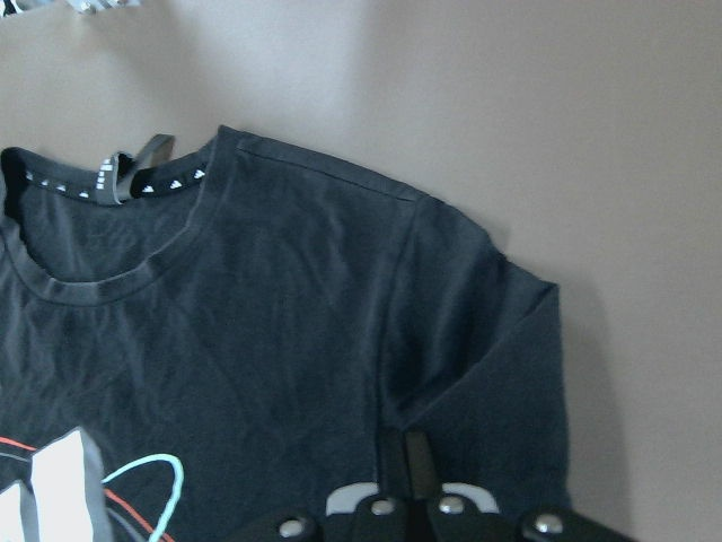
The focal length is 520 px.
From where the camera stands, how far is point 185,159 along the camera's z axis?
361 millimetres

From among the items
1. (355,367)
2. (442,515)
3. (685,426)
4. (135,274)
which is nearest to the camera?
(442,515)

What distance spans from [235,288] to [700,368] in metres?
0.24

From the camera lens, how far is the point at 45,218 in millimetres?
405

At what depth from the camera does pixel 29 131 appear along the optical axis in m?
0.47

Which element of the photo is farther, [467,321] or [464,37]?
[464,37]

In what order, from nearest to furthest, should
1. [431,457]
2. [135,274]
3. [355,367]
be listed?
[431,457], [355,367], [135,274]

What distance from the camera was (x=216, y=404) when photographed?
0.29 m

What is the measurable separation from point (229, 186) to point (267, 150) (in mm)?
37

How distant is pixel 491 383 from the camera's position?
201 millimetres

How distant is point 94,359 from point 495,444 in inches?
10.31

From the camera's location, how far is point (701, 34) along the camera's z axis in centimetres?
28.9

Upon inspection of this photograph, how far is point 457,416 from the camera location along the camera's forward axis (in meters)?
0.19

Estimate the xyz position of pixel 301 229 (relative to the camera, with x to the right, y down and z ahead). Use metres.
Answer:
(-0.037, -0.024, 0.316)

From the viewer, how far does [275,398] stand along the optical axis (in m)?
0.28

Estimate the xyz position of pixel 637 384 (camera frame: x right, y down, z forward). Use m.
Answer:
(0.123, 0.052, 0.233)

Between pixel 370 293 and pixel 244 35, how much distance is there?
0.26m

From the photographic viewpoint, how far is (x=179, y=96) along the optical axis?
1.367 feet

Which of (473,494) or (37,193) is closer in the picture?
(473,494)

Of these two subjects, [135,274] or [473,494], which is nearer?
[473,494]

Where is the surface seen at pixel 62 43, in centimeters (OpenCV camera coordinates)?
(-28.5, -21.5, 49.5)

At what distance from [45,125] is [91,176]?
11.9 centimetres

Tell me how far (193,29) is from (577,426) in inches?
16.37
